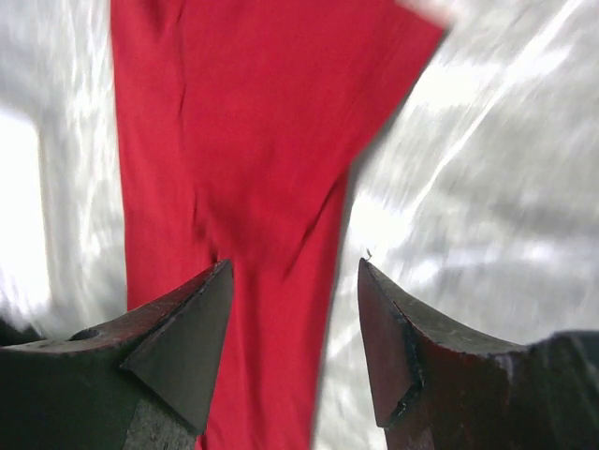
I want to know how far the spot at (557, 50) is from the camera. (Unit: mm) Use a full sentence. From where the picture was taken, the spot at (557, 50) is about 156 mm away.
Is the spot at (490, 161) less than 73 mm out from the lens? no
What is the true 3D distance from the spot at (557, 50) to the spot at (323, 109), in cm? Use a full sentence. From the spot at (557, 50) to the spot at (323, 109) it is 11.5 cm.
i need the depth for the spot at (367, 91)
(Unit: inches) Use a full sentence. The spot at (367, 91) is at a depth of 7.9 in.
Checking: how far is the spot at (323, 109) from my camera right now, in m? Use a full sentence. The spot at (323, 109) lies at roughly 0.216 m from the camera.
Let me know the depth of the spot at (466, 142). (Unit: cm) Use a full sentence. From the lens, the spot at (466, 142) is about 18.4 cm away.
